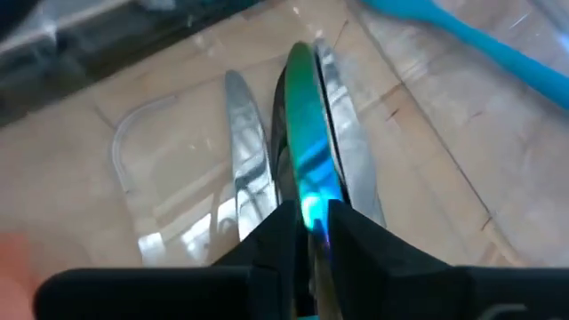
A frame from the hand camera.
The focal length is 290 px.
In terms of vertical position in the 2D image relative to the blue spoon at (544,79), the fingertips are further down.
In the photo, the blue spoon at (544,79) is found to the right of the gripper.
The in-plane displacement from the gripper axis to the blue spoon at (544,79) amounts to 154 mm to the right and 43 mm up.
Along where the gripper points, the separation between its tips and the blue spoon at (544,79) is 93 mm.
